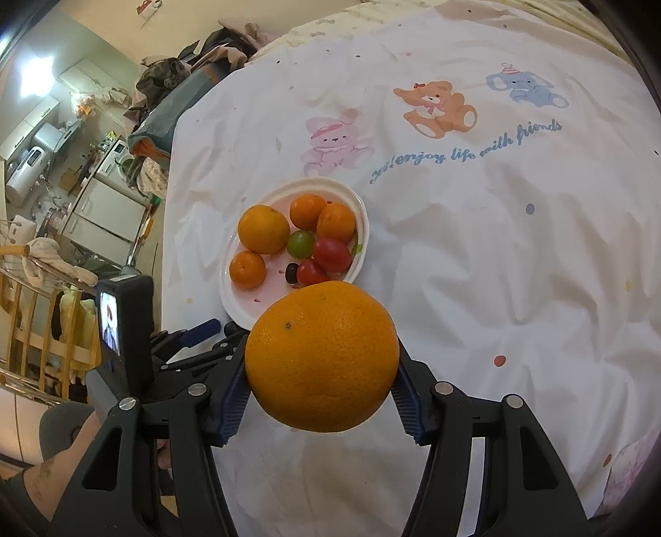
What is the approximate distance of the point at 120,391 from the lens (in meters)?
0.12

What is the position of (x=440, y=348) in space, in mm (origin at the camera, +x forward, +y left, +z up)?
(171, -90, -56)

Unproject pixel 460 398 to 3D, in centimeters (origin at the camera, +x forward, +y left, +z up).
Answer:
(6.7, -4.6, -4.1)

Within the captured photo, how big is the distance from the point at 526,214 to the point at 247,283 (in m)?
0.30

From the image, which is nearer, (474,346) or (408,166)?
(474,346)

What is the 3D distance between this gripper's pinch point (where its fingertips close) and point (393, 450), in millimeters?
110

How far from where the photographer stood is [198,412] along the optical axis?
2.56 inches

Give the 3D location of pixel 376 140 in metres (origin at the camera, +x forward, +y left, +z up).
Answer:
(0.295, -0.074, 0.177)

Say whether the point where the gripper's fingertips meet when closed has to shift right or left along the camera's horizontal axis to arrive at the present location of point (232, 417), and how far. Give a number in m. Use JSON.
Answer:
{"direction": "left", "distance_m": 0.031}

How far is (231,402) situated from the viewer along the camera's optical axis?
75 millimetres

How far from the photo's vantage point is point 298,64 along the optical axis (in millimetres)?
471

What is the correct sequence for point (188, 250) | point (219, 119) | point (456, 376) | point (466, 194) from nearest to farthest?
point (456, 376) < point (466, 194) < point (188, 250) < point (219, 119)

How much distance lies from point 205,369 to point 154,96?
36.17 inches

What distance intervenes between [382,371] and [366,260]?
0.572 ft

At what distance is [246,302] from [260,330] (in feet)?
0.68

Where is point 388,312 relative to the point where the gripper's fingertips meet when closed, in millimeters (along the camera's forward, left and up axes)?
(86, -58, 4)

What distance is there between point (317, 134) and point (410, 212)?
0.23 meters

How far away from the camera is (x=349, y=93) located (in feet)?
1.18

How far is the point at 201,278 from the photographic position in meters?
0.34

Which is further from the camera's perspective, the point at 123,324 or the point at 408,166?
the point at 408,166

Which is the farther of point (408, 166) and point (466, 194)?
point (408, 166)

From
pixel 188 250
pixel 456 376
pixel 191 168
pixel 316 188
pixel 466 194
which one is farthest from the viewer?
pixel 191 168

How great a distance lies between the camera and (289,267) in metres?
0.28

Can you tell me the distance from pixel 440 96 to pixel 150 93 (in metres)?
0.88

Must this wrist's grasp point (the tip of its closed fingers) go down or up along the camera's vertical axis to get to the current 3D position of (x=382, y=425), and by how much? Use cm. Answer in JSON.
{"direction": "down", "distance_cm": 8.0}

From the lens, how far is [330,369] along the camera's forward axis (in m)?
0.08

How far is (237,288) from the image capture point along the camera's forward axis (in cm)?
30.2
